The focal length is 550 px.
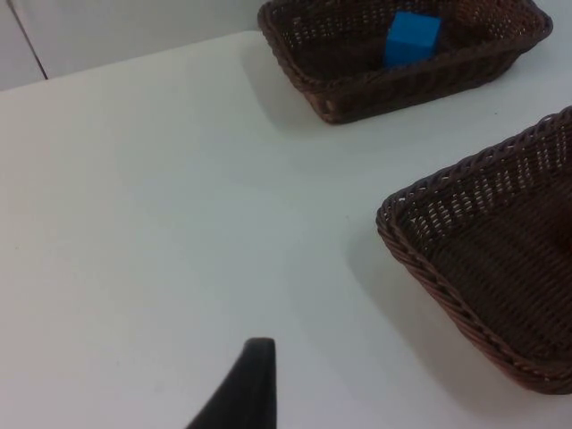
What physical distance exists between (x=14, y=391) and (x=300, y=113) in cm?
39.8

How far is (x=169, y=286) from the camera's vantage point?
0.49 meters

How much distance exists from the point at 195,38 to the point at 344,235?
384 millimetres

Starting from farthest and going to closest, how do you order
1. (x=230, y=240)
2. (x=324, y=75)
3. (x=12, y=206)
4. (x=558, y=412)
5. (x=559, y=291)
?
(x=324, y=75) > (x=12, y=206) > (x=230, y=240) > (x=559, y=291) > (x=558, y=412)

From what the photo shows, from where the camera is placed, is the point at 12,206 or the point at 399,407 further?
the point at 12,206

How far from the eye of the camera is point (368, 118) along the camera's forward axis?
0.61 meters

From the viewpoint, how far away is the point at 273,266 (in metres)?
0.49

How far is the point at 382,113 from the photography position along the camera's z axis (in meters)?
0.61

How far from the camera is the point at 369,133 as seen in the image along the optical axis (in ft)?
1.97

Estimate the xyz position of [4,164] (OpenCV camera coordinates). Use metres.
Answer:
(-0.312, -0.067, 0.606)

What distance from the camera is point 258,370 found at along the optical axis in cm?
9.5

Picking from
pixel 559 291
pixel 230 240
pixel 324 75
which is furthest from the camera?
pixel 324 75

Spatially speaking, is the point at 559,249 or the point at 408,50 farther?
the point at 408,50

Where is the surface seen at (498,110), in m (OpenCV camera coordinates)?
(0.229, -0.126, 0.609)

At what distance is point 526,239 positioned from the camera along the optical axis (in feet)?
1.57

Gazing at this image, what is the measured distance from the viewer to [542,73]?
0.65 m

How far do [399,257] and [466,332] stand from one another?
0.07 m

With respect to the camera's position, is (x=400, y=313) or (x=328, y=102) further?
(x=328, y=102)

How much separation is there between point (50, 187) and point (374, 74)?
35.4cm

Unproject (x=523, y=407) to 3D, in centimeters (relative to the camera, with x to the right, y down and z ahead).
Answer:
(16.7, 13.1, 39.6)

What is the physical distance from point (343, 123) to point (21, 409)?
412mm

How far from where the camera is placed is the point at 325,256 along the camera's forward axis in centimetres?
49.6

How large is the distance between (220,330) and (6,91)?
46.2cm
